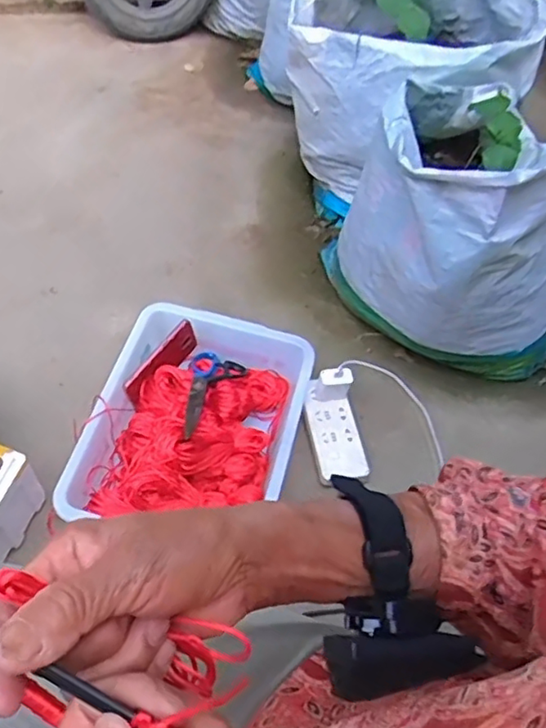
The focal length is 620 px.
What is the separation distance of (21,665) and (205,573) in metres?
0.081

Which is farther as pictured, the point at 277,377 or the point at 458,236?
the point at 277,377

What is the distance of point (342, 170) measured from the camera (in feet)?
4.395

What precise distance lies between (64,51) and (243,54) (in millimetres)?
473

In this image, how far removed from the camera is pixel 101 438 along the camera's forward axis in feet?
3.077

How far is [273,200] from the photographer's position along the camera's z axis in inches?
54.95

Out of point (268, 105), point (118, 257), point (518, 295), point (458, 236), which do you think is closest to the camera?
point (458, 236)

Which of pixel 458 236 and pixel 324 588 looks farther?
pixel 458 236

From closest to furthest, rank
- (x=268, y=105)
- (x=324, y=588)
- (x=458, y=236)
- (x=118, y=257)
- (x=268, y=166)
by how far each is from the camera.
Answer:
1. (x=324, y=588)
2. (x=458, y=236)
3. (x=118, y=257)
4. (x=268, y=166)
5. (x=268, y=105)

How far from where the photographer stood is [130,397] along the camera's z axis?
1002 mm

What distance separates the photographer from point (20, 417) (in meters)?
1.008

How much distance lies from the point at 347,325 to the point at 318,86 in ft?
1.462

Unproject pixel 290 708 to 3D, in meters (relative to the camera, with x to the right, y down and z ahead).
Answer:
(0.011, 0.226, 0.385)

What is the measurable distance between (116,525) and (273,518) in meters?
0.075

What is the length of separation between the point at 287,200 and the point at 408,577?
1.179 m

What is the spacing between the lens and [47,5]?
1822 mm

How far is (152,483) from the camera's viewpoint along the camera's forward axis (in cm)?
84.1

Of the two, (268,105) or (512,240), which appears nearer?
(512,240)

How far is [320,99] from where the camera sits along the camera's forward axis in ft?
4.050

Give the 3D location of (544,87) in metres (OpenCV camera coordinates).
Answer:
(0.672, -0.679, 1.667)

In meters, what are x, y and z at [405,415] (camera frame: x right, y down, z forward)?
(0.220, 0.089, 1.050)

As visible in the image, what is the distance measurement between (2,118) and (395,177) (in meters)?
1.032

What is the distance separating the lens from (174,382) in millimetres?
994
